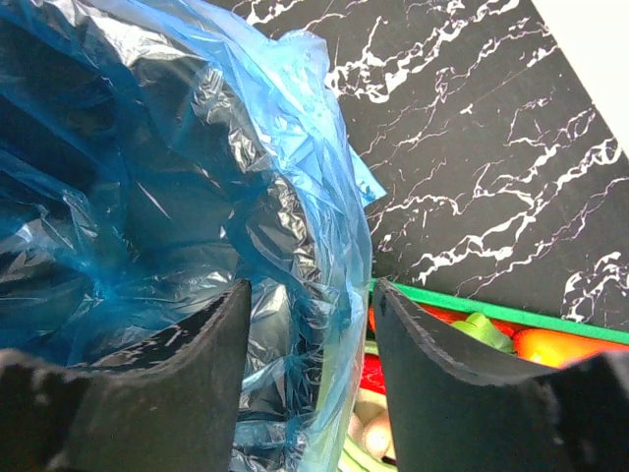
Imagine wiping the image blank with a sideways stroke beginning at the right border. Does the bagged bin at 141,88 vanish ahead of the centre point? -> no
With the camera held level facing south, which way from centre lies the carrot at 548,348, east or west? -> west
